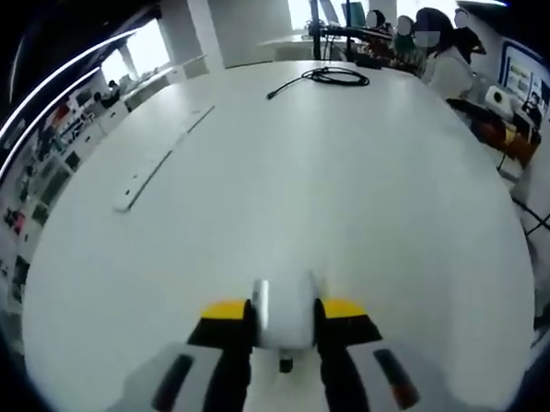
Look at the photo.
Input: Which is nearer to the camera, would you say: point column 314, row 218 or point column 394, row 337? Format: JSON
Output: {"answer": "point column 394, row 337"}
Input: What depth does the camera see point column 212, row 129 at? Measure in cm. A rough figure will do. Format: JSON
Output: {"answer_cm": 31}
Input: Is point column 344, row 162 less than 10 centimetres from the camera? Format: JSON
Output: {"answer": false}
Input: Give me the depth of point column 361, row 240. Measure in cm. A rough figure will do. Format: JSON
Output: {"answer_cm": 15}
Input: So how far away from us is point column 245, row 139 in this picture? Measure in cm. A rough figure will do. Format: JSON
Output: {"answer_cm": 27}
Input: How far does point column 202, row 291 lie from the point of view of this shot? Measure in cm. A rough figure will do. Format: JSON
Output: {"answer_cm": 14}
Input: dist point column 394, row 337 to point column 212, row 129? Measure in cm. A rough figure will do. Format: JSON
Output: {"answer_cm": 37}
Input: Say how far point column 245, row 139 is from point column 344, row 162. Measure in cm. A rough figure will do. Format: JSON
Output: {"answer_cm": 14}
